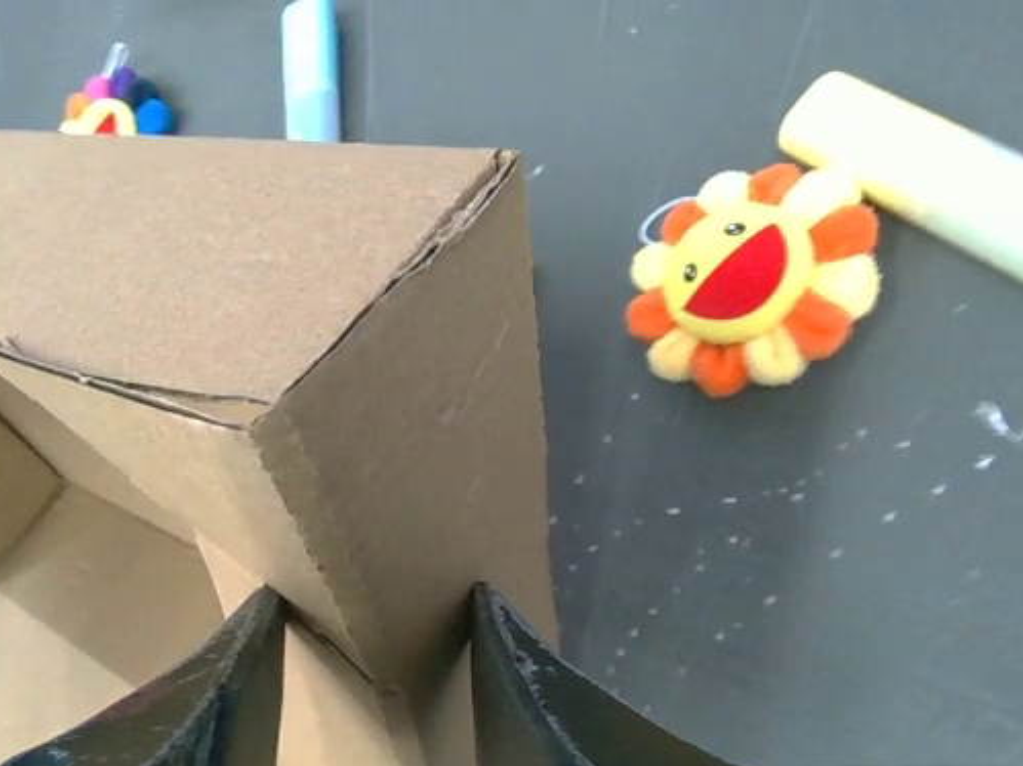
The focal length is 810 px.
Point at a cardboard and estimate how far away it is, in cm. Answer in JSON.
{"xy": [226, 367], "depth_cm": 10.2}
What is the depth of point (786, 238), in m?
0.211
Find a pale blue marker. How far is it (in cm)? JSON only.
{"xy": [312, 117], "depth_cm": 31.9}
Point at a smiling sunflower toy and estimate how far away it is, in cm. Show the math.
Position in the image: (759, 277)
Endpoints: (637, 284), (879, 275)
Apparent size = sqrt((879 - 637)^2 + (284 - 275)^2) = 242 px
True size: about 6.3 cm
Depth = focal length * true size / apparent size = 810 * 6.3 / 242 = 21.1 cm
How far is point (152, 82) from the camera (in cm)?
40.6
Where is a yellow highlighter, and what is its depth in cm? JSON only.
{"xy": [931, 173], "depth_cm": 19.8}
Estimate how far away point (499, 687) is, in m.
0.099
